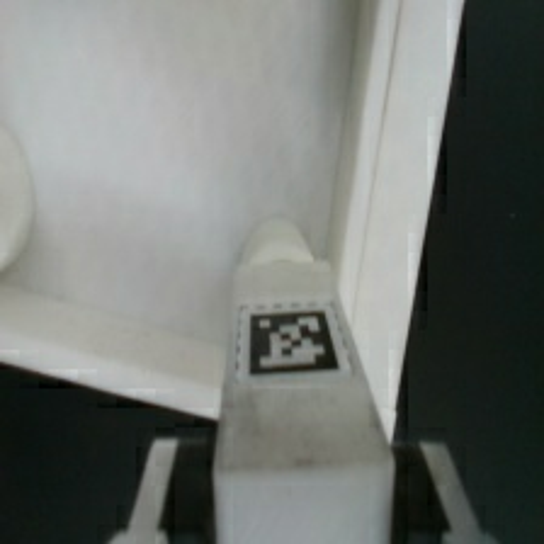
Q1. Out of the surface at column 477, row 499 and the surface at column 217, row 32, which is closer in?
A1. It's the surface at column 217, row 32.

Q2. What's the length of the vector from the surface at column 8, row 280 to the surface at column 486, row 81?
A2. It comes to 20.4 centimeters.

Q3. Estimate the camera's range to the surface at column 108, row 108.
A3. 15.2 centimeters from the camera.

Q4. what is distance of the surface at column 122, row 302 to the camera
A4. Its depth is about 16.2 centimeters.

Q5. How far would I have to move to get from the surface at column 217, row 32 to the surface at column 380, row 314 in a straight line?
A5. About 8.7 centimeters.

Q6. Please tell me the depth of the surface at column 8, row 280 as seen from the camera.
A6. 15.9 centimeters, roughly.

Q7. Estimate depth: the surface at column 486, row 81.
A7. 16.0 centimeters.

